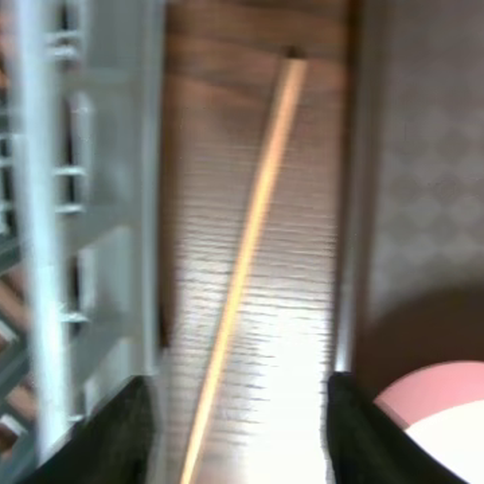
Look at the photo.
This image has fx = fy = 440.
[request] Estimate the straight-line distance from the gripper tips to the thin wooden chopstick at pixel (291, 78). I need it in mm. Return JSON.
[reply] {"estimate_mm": 131}
